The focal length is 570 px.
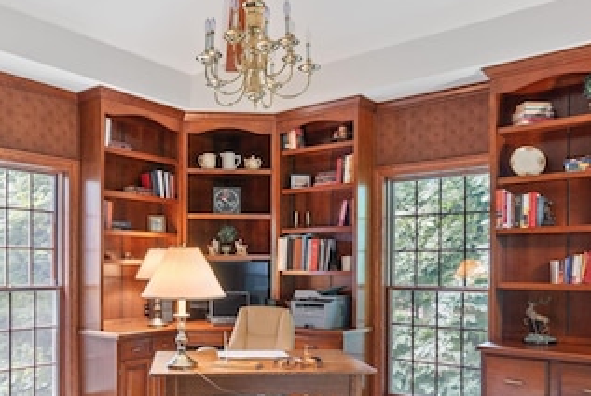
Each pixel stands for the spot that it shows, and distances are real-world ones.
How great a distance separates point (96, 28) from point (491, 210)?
10.6ft

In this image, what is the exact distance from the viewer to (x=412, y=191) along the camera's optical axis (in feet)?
16.9

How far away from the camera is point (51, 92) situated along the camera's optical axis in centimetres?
452

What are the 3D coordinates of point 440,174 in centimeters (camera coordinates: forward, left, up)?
(499, -118, 17)

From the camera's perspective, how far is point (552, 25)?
4.13m

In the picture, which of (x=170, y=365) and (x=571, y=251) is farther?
(x=571, y=251)

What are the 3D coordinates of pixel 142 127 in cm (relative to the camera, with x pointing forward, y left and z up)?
(526, 142, 62)

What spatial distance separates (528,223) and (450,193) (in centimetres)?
85

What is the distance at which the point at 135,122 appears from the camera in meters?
5.17

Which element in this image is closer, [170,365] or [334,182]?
[170,365]

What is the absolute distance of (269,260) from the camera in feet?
17.5

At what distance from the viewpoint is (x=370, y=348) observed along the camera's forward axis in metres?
4.99

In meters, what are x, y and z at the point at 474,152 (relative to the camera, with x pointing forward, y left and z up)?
(4.74, -1.37, 0.33)

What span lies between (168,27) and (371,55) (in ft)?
5.34

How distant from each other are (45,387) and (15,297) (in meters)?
0.79

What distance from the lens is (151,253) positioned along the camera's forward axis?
447 cm

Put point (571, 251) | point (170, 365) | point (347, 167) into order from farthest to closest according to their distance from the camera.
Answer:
point (347, 167) → point (571, 251) → point (170, 365)

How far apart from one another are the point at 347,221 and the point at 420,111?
42.8 inches

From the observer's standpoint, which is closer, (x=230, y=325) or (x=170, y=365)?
(x=170, y=365)

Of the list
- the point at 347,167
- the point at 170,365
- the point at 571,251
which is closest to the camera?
the point at 170,365

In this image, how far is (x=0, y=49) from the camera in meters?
3.78

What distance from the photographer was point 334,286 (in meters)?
5.15

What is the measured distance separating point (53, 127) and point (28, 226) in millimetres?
815
